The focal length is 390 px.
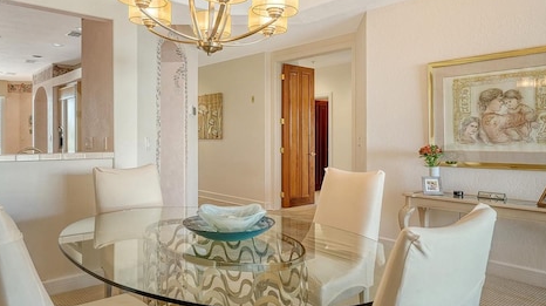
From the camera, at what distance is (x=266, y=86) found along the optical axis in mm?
5888

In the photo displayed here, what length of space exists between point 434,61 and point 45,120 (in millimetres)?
7650

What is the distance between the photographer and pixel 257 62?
5.99 meters

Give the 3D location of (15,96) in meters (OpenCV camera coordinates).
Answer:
(-6.29, -1.38, 9.45)

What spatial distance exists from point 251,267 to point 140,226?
975 millimetres

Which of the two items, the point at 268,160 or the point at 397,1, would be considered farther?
the point at 268,160

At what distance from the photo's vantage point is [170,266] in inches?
66.6

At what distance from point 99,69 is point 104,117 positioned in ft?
1.60

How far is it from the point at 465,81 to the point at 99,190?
10.1ft

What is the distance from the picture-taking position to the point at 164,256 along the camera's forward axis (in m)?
1.83

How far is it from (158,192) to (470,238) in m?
2.38

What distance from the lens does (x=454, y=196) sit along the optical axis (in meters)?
3.21

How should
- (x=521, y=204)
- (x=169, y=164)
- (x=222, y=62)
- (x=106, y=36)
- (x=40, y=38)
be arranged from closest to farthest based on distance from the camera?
(x=521, y=204) < (x=106, y=36) < (x=169, y=164) < (x=40, y=38) < (x=222, y=62)

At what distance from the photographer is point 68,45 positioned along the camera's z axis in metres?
5.94

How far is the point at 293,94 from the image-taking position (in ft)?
19.8

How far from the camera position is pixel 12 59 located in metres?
7.00

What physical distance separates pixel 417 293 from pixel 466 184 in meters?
2.81

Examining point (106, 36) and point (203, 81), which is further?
point (203, 81)

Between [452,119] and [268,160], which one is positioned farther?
[268,160]

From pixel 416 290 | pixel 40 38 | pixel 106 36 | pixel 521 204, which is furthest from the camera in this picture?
pixel 40 38

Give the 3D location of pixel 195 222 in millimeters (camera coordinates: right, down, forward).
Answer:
(-436, 386, 2183)

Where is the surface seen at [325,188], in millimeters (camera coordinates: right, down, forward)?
(348, 233, 2593)

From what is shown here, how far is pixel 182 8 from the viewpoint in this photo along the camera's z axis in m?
3.62
